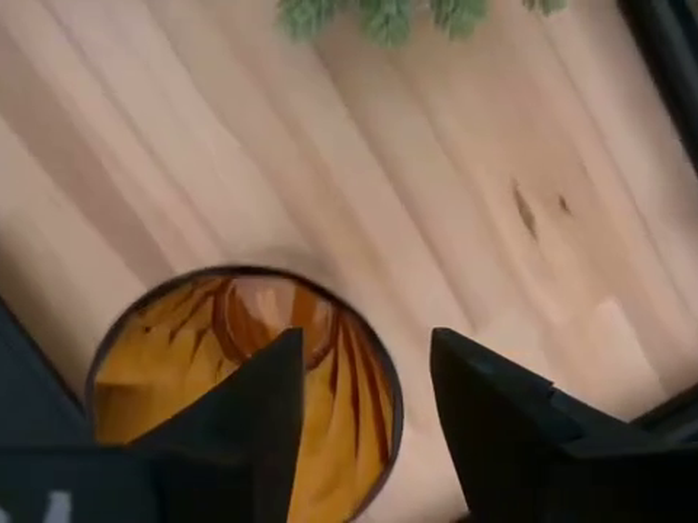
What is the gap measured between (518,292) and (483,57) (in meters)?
0.119

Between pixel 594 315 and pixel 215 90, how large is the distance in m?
0.226

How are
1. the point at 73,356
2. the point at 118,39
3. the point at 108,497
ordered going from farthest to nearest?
the point at 73,356 → the point at 118,39 → the point at 108,497

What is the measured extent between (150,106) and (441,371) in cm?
19.5

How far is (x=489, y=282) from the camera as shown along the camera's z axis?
248mm

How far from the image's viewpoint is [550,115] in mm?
237

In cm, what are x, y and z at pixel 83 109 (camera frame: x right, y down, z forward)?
(-12.7, -7.3, 22.0)

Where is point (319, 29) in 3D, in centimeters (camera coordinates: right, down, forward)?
(-1.4, -10.8, 22.0)

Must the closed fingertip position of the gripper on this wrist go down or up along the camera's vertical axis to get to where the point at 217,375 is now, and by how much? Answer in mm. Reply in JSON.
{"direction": "down", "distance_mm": 40}

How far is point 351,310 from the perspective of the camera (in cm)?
24.4

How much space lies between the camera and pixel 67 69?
21.7 cm

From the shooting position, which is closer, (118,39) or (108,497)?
(108,497)

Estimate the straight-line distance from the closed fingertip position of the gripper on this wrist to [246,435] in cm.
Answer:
5.4

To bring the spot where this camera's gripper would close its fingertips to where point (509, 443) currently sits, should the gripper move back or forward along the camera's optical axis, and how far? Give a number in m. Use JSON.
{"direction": "back", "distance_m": 0.038}

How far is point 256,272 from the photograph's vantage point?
0.238 metres

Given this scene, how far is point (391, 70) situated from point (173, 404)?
0.201 metres

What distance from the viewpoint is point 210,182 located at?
230 mm

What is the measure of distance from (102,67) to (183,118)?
0.044 metres

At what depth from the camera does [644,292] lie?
25.5cm

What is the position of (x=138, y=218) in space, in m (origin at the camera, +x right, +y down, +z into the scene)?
(-0.104, -0.021, 0.230)

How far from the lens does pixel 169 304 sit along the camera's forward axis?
236mm

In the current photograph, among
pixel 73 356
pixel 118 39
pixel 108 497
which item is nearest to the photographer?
pixel 108 497

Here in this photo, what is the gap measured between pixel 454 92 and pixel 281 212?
103 millimetres

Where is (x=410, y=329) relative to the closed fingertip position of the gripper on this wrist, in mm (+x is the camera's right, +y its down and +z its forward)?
(26, 16, 140)

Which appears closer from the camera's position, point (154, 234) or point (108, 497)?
point (108, 497)

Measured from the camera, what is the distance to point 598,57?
235 millimetres

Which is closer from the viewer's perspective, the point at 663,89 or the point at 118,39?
the point at 118,39
